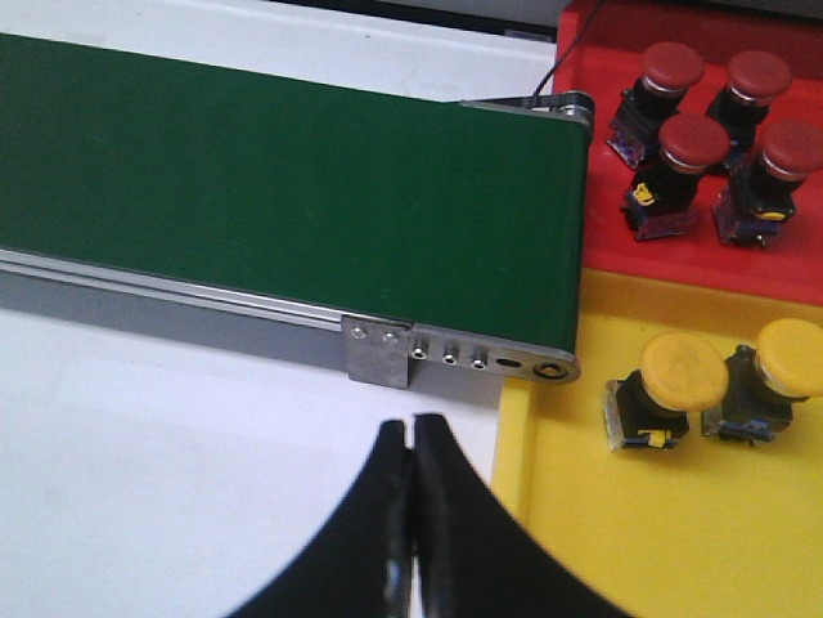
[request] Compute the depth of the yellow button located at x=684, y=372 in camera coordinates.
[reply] 28 centimetres
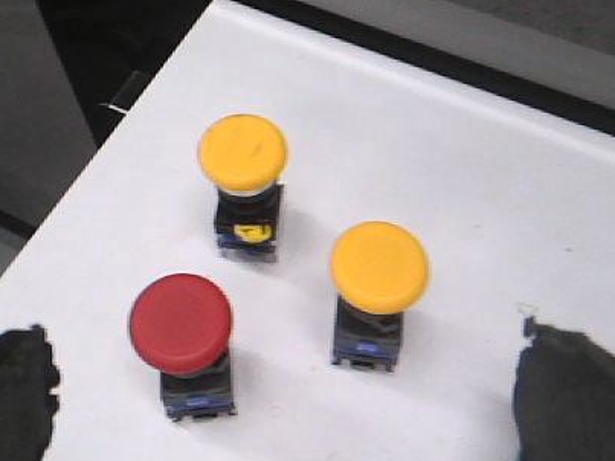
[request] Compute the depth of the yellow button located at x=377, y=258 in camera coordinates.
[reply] 28 centimetres
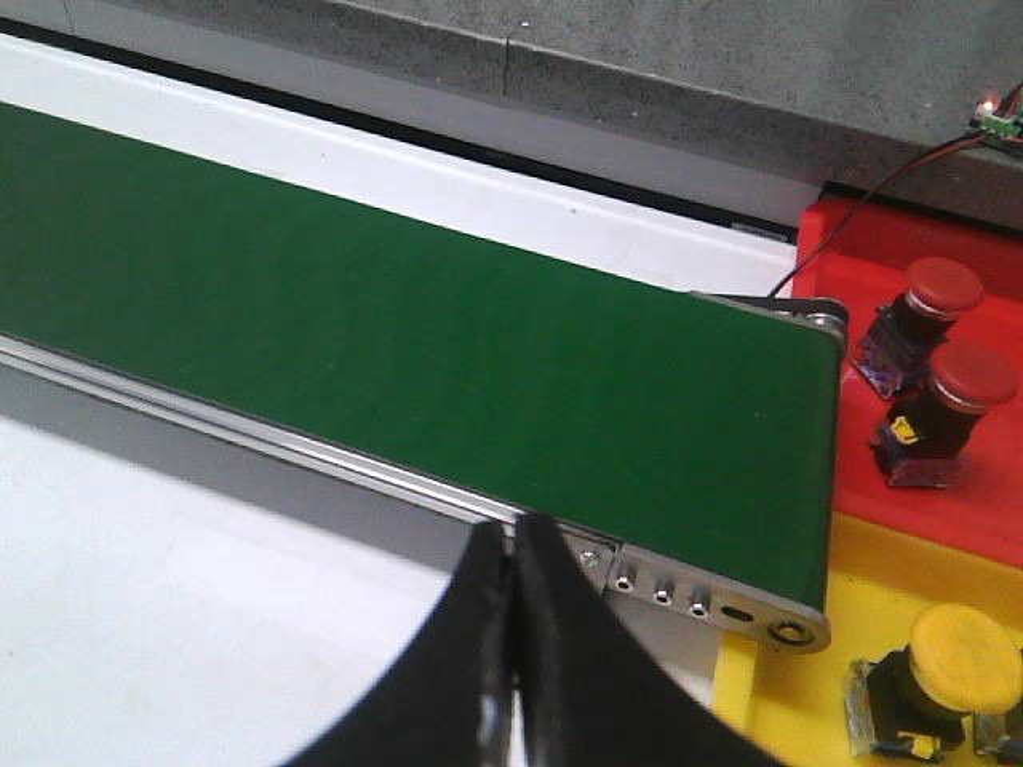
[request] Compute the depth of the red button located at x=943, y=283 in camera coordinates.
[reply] 41 centimetres
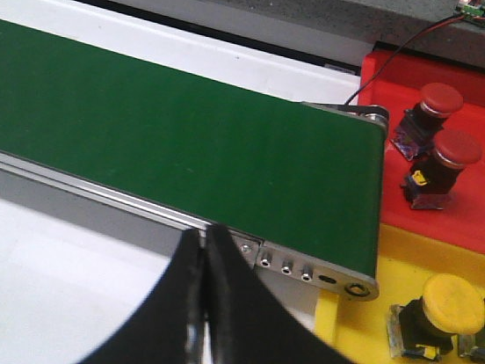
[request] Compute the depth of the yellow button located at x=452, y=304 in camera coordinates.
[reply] 27 centimetres
